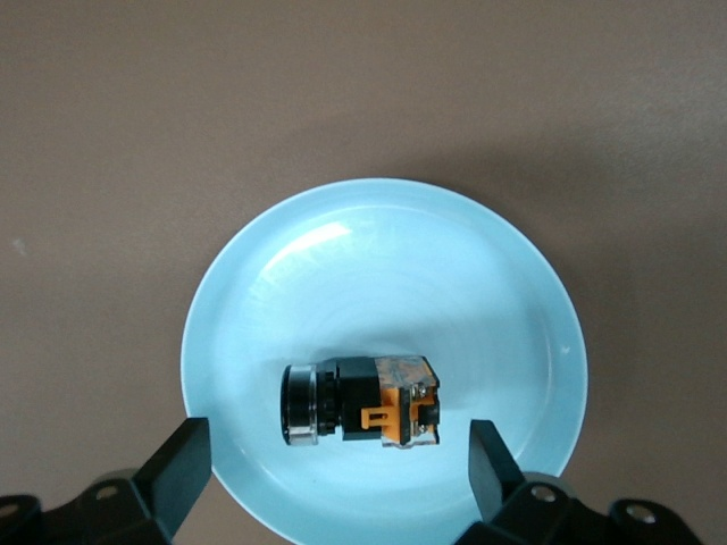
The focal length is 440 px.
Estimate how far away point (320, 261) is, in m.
0.206
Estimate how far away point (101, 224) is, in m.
0.221
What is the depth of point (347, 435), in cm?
18.5
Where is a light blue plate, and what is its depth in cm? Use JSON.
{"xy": [359, 267], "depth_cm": 20.5}
